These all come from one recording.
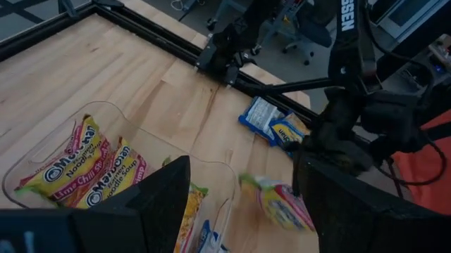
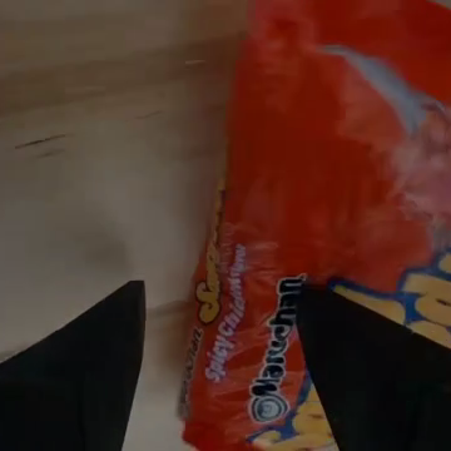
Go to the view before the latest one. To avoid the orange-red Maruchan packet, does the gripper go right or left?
right

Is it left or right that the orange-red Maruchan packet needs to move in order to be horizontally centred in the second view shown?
left

